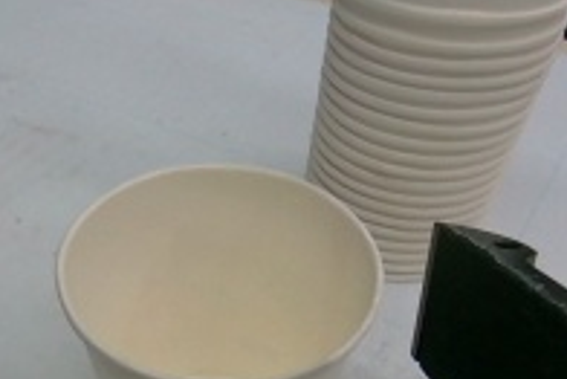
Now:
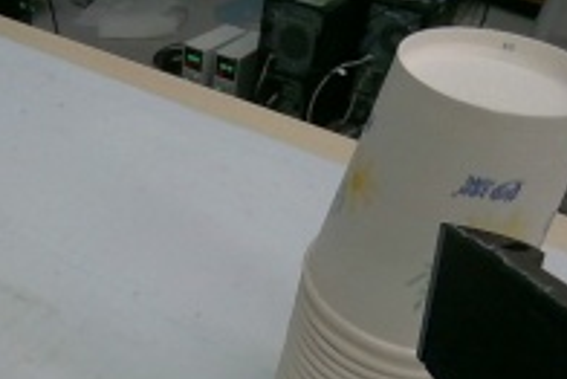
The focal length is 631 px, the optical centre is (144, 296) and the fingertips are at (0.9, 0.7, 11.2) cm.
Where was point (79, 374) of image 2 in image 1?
[102, 184]
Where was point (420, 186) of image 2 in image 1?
out of view
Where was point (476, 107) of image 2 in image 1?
out of view
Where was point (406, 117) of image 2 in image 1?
out of view
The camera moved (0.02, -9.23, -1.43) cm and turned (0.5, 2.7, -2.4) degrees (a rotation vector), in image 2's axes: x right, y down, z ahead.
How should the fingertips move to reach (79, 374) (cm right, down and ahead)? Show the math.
Same point in image 1: (102, 184)
Lens distortion: small
Corrected for the turn = (102, 184) rotated by (-0.5, -2.7, 2.4) degrees = (77, 187)
Shift in y = 187 − 374 = -187 px
Pixels from centre = 187 − 296 = -109 px
Depth = (focal length × move down − pixels from centre × move ahead) ÷ shift = (631 × (-9.23) − (-109) × (-1.43)) ÷ (-187) = (-5824.13 − 155.87) ÷ (-187) = -5980 ÷ (-187) = 32.0 cm
Right of the camera = (x − centre x) × depth ÷ focal length = (79 − 144) × 32.0 ÷ 631 = -3.3 cm
Down from the camera = (y − centre y) × depth ÷ focal length = (374 − 296) × 32.0 ÷ 631 = 4.0 cm
From the fingertips = (right, down, depth) − fingertips = (-3.3, 4.0, 32.0) − (0.9, 0.7, 11.2) = (-4.2, 3.3, 20.8) cm
Between the fingers? no
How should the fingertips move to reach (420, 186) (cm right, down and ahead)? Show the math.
Same point in image 1: out of view, so can't triangulate
Estimated depth ≈ 17.2 cm
Right of the camera = (x − centre x) × depth ÷ focal length = (420 − 144) × 17.2 ÷ 631 = 7.5 cm
Down from the camera = (y − centre y) × depth ÷ focal length = (186 − 296) × 17.2 ÷ 631 = -3.0 cm
From the fingertips = (right, down, depth) − fingertips = (7.5, -3.0, 17.2) − (0.9, 0.7, 11.2) = (6.6, -3.7, 6.0) cm
Between the fingers? no
